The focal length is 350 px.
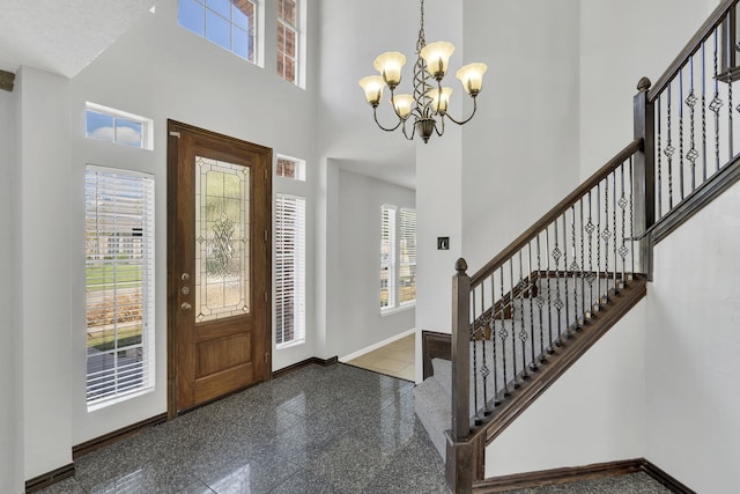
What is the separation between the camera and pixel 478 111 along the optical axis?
3.36 metres

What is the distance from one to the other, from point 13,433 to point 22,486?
331mm

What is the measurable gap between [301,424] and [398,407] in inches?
35.2

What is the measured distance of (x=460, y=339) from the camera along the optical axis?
2115 mm

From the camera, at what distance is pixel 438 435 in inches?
95.3

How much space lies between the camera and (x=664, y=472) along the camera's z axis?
214cm

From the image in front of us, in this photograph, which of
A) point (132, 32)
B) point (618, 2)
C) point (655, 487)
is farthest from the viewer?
point (618, 2)

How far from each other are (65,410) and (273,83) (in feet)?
11.2

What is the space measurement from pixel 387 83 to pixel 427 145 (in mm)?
1397

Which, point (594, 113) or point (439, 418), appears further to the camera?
point (594, 113)

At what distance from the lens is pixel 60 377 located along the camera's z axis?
89.6 inches

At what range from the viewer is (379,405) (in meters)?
3.30

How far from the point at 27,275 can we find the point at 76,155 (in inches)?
35.5

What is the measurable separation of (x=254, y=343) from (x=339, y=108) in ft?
9.32

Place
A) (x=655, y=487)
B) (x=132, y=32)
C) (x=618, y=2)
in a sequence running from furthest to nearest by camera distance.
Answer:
(x=618, y=2) → (x=132, y=32) → (x=655, y=487)

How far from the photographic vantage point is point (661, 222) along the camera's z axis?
2.21 metres

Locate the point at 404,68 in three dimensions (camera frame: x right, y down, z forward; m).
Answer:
(0.35, -1.83, 3.60)

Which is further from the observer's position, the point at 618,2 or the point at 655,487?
the point at 618,2

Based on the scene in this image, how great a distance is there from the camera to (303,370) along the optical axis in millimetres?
4215

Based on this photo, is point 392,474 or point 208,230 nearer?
point 392,474

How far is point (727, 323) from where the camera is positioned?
1.85 metres

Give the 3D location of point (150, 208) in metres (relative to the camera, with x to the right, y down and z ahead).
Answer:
(-1.81, -0.32, 2.90)

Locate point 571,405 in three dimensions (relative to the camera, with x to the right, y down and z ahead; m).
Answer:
(1.27, 1.00, 2.21)
